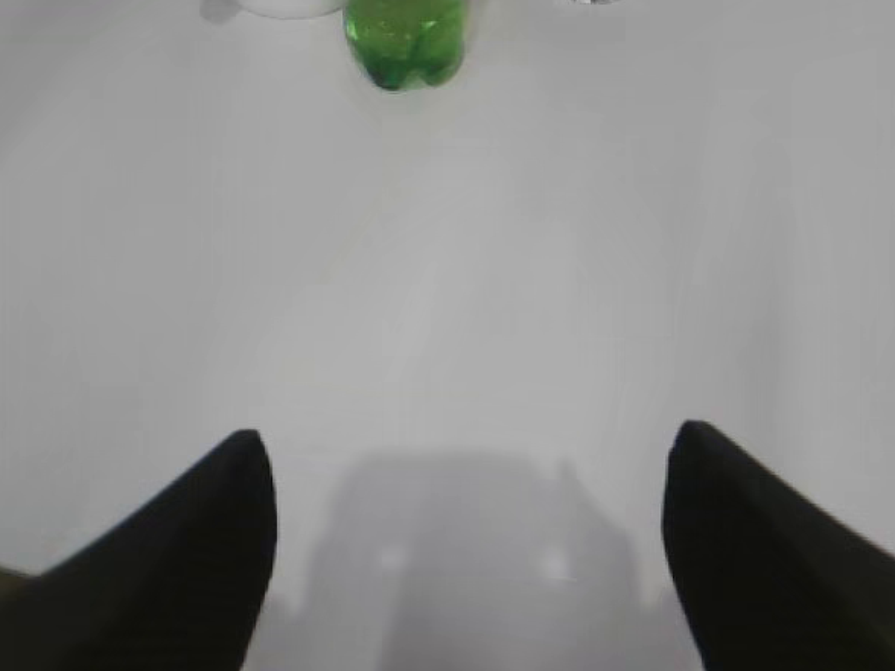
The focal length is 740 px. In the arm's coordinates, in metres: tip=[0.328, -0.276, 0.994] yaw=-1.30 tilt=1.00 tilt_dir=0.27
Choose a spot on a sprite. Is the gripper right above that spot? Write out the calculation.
Sprite: at (399, 29)
Spot straight below the gripper: (469, 651)
Error right in the picture: about -0.028 m
Error up in the picture: about 0.254 m
Picture right, in the arm's axes = (cos(yaw), sin(yaw)) = (cos(-1.30), sin(-1.30)) = (0.267, -0.964)
Picture up, in the arm's axes = (-sin(yaw), cos(yaw)) = (0.964, 0.267)
Move = error right * picture right + error up * picture up = -0.028 * (0.267, -0.964) + 0.254 * (0.964, 0.267) = (0.237, 0.095) m
New position = tip + move = (0.328, -0.276) + (0.237, 0.095) = (0.565, -0.181) m
Length of the move = sqrt(0.237^2 + 0.095^2) = 0.255 m
Lined up (within 0.02 m)? 0.255 >= 0.02, so no
